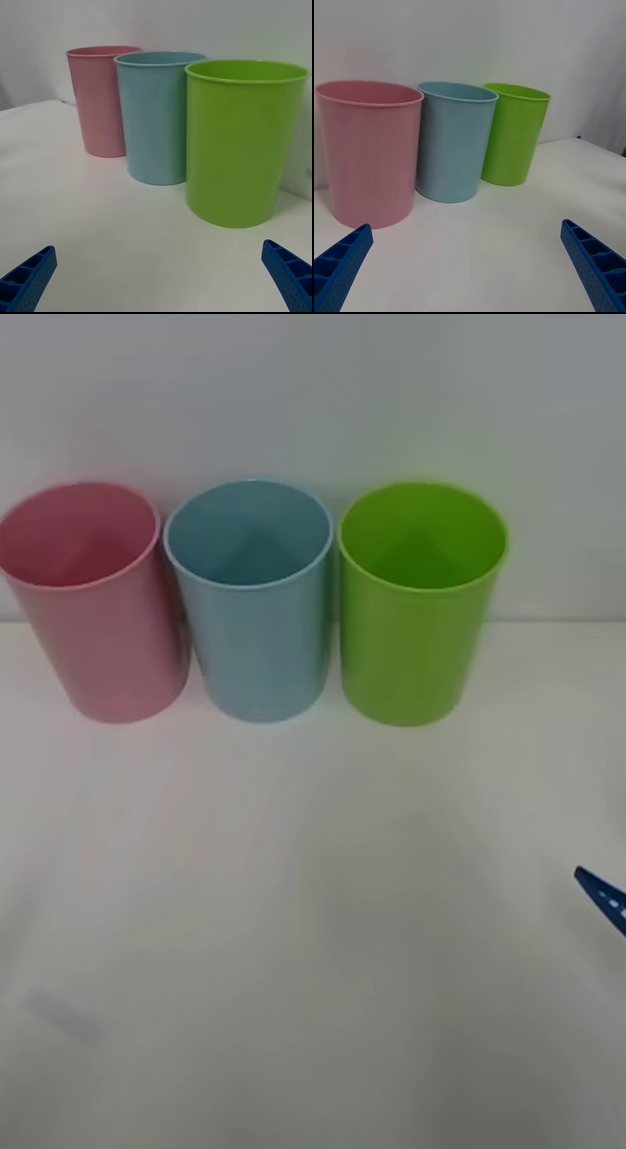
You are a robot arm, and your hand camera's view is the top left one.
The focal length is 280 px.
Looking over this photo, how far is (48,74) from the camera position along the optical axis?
101.2cm

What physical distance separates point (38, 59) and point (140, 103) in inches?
29.08

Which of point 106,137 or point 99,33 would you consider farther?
point 99,33

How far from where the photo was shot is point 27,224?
0.431m

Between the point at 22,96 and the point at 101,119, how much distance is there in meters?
0.853

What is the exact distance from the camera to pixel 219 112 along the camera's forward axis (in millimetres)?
348

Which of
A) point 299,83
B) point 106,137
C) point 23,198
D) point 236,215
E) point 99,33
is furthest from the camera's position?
point 99,33

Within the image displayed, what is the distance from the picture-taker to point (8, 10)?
104.9cm

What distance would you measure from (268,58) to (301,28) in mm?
61

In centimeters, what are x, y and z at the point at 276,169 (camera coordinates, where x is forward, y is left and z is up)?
(38.1, -16.8, -1.9)

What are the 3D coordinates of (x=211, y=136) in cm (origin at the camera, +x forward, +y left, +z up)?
(37.1, -7.4, 2.6)

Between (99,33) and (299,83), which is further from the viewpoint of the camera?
(99,33)

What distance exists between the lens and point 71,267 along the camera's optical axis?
1.158 ft

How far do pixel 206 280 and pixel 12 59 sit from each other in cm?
123.3

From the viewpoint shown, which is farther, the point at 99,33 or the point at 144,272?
the point at 99,33

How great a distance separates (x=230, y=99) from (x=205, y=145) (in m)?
0.078

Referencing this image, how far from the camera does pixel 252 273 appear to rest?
336mm

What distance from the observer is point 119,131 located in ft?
1.949

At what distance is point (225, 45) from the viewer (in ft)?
1.611

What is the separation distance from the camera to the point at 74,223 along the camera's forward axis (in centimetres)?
42.9

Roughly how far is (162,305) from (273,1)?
44.6cm

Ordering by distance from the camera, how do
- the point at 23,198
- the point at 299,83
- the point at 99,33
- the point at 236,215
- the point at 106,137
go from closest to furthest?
the point at 299,83 → the point at 236,215 → the point at 23,198 → the point at 106,137 → the point at 99,33

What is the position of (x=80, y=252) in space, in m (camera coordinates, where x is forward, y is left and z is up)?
(0.375, 0.104, -0.135)
